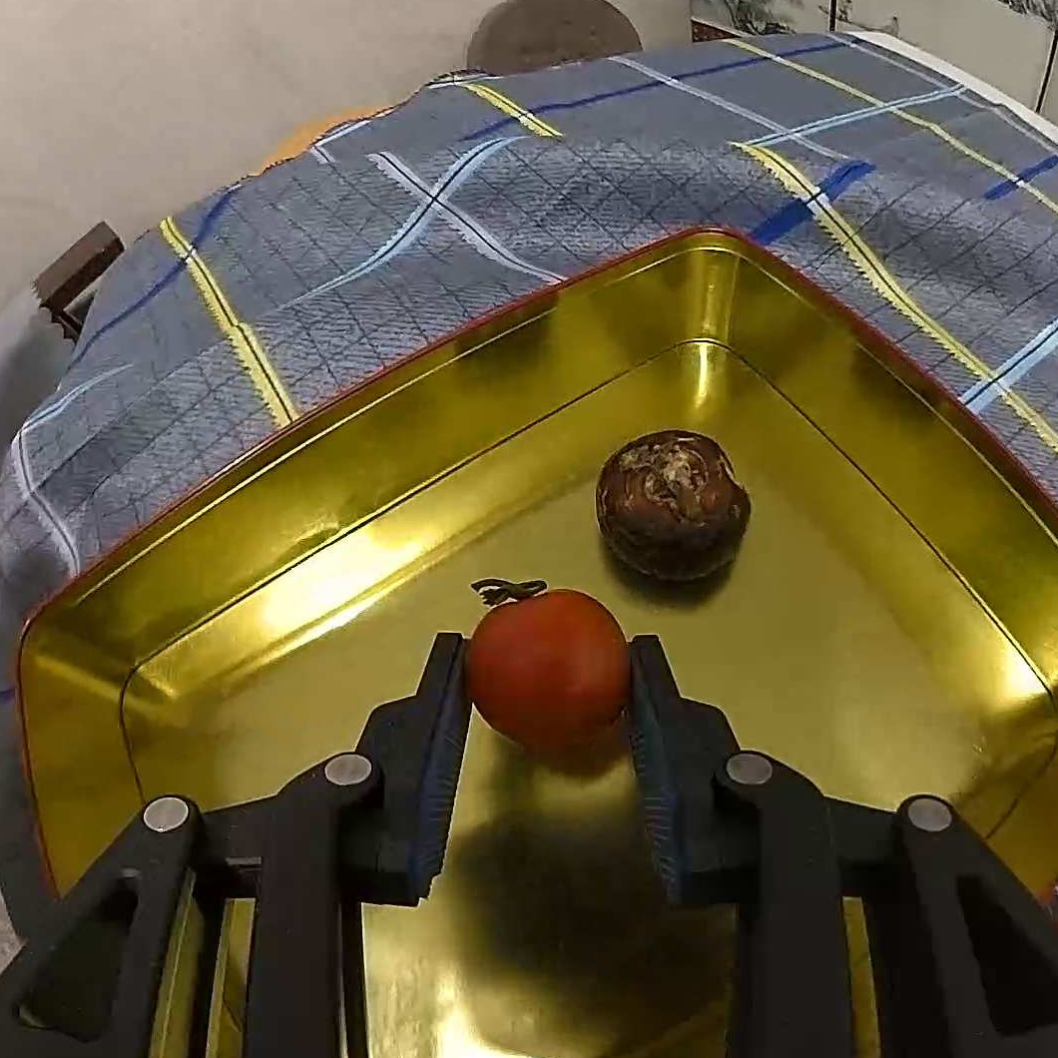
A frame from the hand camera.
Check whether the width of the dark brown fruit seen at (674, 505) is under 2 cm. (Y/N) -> N
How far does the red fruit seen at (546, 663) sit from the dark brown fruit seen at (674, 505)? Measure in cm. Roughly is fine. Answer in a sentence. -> A straight line from the dark brown fruit seen at (674, 505) to the red fruit seen at (546, 663) would be 6 cm long.
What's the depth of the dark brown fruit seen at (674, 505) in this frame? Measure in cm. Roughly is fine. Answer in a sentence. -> The camera sees the dark brown fruit seen at (674, 505) at a depth of 14 cm.
